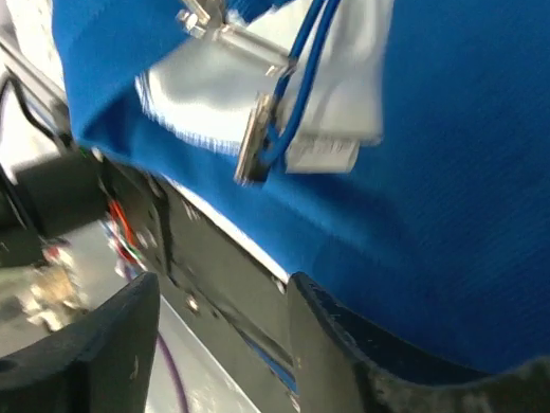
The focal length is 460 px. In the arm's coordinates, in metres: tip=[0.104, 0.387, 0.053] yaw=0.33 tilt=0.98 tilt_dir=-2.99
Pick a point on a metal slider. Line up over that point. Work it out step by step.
Metal slider: at (252, 173)
Going straight down, the gripper lands at: (304, 239)
Offset right in the image ≈ 0.002 m
Offset up in the image ≈ 0.040 m
Image right, in the arm's axes = (cos(yaw), sin(yaw)) = (cos(0.33), sin(0.33)) = (0.946, 0.324)
Image up, in the arm's axes = (-sin(yaw), cos(yaw)) = (-0.324, 0.946)
Move = offset right · image right + offset up · image up = 0.002 · (0.946, 0.324) + 0.040 · (-0.324, 0.946) = (-0.011, 0.038) m
Goal = tip + move = (0.104, 0.387) + (-0.011, 0.038) = (0.093, 0.425) m
Distance to move = √((-0.011)² + 0.038²) = 0.040 m
Already lined up (within 0.02 m)? 0.040 ≥ 0.02, so no
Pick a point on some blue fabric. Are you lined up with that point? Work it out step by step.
Blue fabric: at (486, 237)
Going straight down, the gripper lands at: (304, 239)
Offset right in the image ≈ 0.052 m
Offset up in the image ≈ 0.037 m
Image right, in the arm's axes = (cos(yaw), sin(yaw)) = (cos(0.33), sin(0.33)) = (0.946, 0.324)
Image up, in the arm's axes = (-sin(yaw), cos(yaw)) = (-0.324, 0.946)
Move = offset right · image right + offset up · image up = 0.052 · (0.946, 0.324) + 0.037 · (-0.324, 0.946) = (0.037, 0.052) m
Goal = tip + move = (0.104, 0.387) + (0.037, 0.052) = (0.141, 0.439) m
Distance to move = √(0.037² + 0.052²) = 0.064 m
Lined up (within 0.02 m)? 0.064 ≥ 0.02, so no
